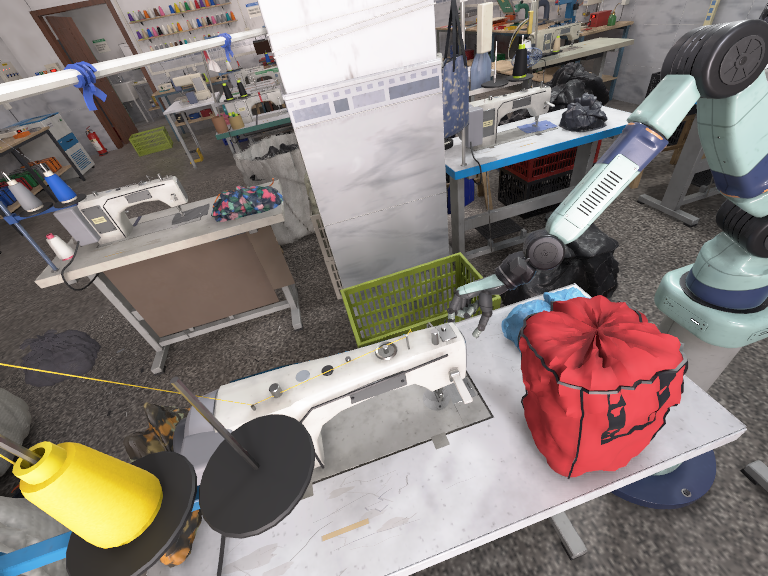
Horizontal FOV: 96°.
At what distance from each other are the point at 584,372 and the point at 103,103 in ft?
29.54

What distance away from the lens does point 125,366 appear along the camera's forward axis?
2093 millimetres

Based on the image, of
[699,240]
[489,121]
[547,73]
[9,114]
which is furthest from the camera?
[9,114]

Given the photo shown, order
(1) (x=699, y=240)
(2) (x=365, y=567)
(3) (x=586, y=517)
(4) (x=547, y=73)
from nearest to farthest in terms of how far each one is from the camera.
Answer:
(2) (x=365, y=567) → (3) (x=586, y=517) → (1) (x=699, y=240) → (4) (x=547, y=73)

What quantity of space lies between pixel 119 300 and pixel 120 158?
595.9 centimetres

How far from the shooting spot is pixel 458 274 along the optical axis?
55.71 inches

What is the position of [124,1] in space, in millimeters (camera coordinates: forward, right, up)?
(5621, -4252, 4695)

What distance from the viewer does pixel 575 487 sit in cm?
59.5

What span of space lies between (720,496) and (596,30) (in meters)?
4.57

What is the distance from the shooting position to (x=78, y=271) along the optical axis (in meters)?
1.51

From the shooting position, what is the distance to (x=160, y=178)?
5.254 feet

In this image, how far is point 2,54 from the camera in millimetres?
5407

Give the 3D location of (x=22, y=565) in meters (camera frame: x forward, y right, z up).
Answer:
(0.318, -0.335, -0.257)

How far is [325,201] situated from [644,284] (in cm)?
182.1

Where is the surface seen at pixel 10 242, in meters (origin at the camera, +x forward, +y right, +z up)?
(3.926, -4.274, 0.521)

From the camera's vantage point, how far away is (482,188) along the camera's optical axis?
9.638ft

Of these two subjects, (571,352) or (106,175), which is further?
(106,175)

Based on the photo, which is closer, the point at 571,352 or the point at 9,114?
the point at 571,352

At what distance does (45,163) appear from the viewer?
486.1 centimetres

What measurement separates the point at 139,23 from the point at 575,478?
8.40 m

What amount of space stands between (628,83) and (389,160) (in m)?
4.49

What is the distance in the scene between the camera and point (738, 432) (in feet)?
2.03

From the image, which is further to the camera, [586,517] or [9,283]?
[9,283]
